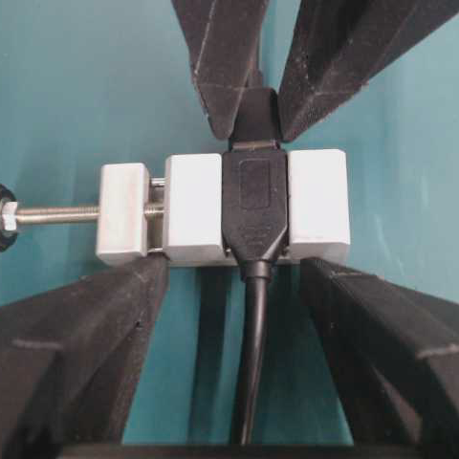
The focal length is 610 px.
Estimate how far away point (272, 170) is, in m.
0.147
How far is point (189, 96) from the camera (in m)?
0.187
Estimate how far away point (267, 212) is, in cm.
14.3
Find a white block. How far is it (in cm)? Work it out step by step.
Position in the image: (319, 222)
Edges: (289, 206), (347, 205)
Apparent size = sqrt((347 - 289)**2 + (206 - 205)**2) = 58 px
True size ~ 1.4 cm
Distance = focal length * true size / apparent size = 610 * 1.4 / 58 = 14.7 cm
